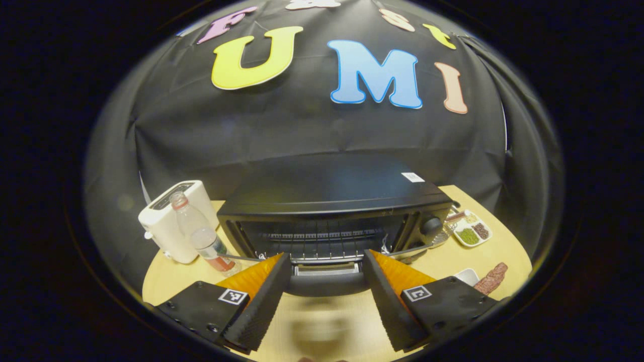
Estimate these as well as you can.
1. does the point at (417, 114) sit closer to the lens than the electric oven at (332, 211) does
nope
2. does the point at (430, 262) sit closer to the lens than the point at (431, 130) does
yep
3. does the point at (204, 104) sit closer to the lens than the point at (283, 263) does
nope
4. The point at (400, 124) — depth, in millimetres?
486 mm
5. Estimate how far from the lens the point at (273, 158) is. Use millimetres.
510 mm
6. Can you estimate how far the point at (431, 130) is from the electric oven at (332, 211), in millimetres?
596 mm
